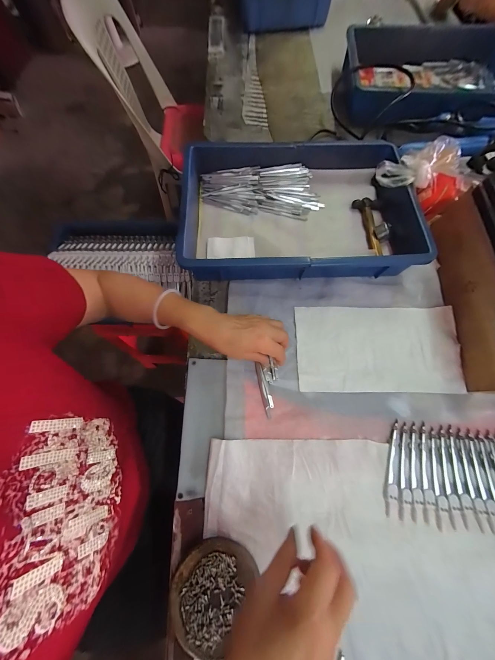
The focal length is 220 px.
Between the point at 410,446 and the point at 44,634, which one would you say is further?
the point at 410,446

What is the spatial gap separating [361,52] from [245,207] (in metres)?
0.621

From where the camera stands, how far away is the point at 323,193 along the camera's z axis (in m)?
0.487

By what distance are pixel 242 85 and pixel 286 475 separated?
0.980 m

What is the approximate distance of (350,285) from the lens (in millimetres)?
418

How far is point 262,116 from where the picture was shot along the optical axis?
1.935ft

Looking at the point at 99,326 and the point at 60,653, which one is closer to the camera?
the point at 60,653

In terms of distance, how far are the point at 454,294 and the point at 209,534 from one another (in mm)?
549

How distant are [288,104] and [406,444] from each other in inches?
33.43

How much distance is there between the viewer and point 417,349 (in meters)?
0.385

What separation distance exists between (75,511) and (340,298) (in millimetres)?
461

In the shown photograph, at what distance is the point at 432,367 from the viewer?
0.375 m

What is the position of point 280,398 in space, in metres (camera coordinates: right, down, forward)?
(0.054, 0.113, 0.359)

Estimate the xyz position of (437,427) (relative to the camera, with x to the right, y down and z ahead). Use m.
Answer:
(0.301, 0.155, 0.347)

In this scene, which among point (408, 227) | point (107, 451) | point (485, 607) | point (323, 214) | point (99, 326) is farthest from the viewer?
point (99, 326)

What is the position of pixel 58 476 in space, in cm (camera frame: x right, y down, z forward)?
(-18.1, 14.0, 20.9)

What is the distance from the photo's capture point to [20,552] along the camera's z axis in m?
0.169

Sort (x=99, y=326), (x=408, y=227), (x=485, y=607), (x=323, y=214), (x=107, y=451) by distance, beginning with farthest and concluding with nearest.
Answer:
(x=99, y=326) > (x=323, y=214) > (x=408, y=227) > (x=485, y=607) > (x=107, y=451)

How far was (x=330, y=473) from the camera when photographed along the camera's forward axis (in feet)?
1.069

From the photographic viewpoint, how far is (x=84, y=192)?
1539 millimetres

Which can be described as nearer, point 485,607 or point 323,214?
point 485,607

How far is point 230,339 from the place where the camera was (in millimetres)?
295

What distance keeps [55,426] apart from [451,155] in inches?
29.49
